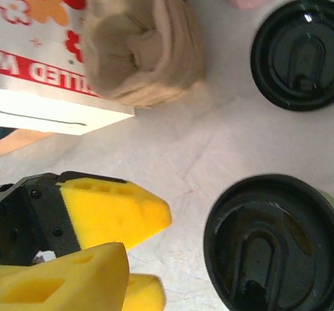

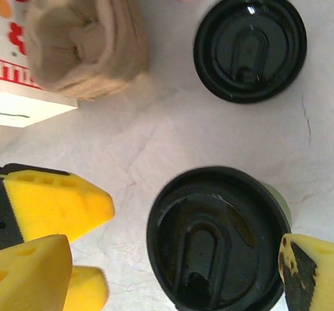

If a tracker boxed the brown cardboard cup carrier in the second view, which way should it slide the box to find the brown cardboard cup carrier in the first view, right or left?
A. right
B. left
A.
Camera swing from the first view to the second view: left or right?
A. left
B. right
B.
